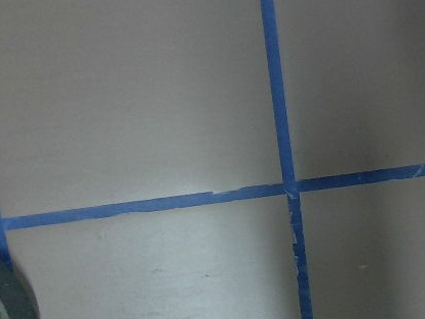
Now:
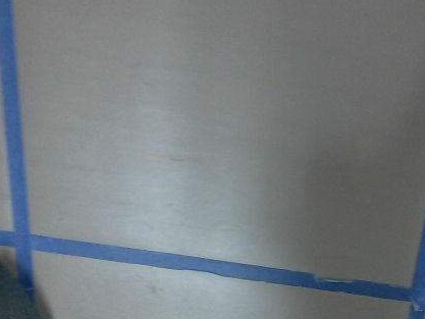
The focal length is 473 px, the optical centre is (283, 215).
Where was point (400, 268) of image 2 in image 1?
[270, 170]
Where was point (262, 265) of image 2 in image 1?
[172, 195]
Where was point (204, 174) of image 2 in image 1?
[114, 138]
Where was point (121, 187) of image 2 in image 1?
[59, 163]
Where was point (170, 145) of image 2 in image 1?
[85, 124]
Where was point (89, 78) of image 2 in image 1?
[21, 93]
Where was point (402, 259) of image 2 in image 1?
[269, 163]
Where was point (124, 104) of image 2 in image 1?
[48, 104]
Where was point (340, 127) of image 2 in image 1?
[196, 80]
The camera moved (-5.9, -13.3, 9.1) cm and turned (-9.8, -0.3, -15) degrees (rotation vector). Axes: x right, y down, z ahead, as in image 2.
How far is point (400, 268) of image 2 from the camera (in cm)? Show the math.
Match in image 1: (270, 170)
Lens distortion: small
With the camera's turn undone = (270, 170) rotated by (9.8, 0.3, 15) degrees = (295, 86)
Shift in y = 86 − 268 = -182 px
Pixels from centre = 86 − 215 = -129 px
Depth = (focal length × move down − pixels from centre × move ahead) ÷ shift = (473 × (-13.3) − (-129) × 9.1) ÷ (-182) = (-6290.9 − (-1173.9)) ÷ (-182) = -5117 ÷ (-182) = 28.1 cm
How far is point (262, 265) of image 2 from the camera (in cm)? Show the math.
Match in image 1: (172, 195)
Lens distortion: small
With the camera's turn undone = (172, 195) rotated by (9.8, 0.3, 15) degrees = (192, 85)
Shift in y = 85 − 265 = -180 px
Pixels from centre = 85 − 215 = -130 px
Depth = (focal length × move down − pixels from centre × move ahead) ÷ shift = (473 × (-13.3) − (-130) × 9.1) ÷ (-180) = (-6290.9 − (-1183)) ÷ (-180) = -5107.9 ÷ (-180) = 28.4 cm
